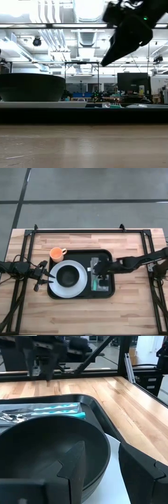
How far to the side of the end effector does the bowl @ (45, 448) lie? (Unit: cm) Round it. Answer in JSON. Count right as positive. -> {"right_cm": -9}
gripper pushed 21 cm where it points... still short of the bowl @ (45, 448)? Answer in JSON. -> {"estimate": false}
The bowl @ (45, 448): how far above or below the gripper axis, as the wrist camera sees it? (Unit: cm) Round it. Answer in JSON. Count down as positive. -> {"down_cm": 8}
